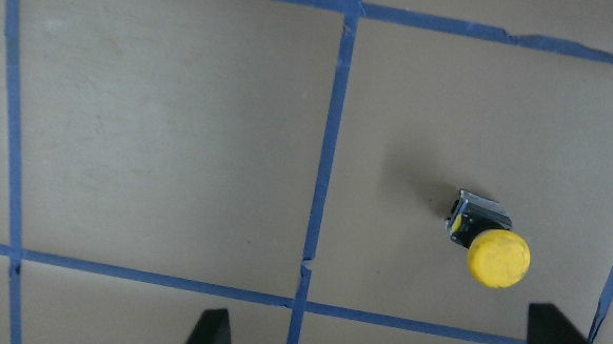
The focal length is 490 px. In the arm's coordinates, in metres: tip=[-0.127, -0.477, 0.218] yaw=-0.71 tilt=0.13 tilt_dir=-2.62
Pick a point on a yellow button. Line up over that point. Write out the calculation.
Yellow button: at (492, 254)
Going straight down, the gripper lands at: (367, 155)
Offset right in the picture ≈ 0.083 m
Offset up in the picture ≈ -0.052 m
Picture right, in the arm's axes = (cos(yaw), sin(yaw)) = (cos(-0.71), sin(-0.71)) = (0.758, -0.652)
Picture up, in the arm's axes = (-sin(yaw), cos(yaw)) = (0.652, 0.758)
Move = offset right · picture right + offset up · picture up = 0.083 · (0.758, -0.652) + (-0.052) · (0.652, 0.758) = (0.029, -0.094) m
Goal = tip + move = (-0.127, -0.477) + (0.029, -0.094) = (-0.098, -0.571) m
Length of the move = √(0.029² + (-0.094)²) = 0.098 m
Lined up before the move (within 0.02 m)? 0.098 ≥ 0.02, so no
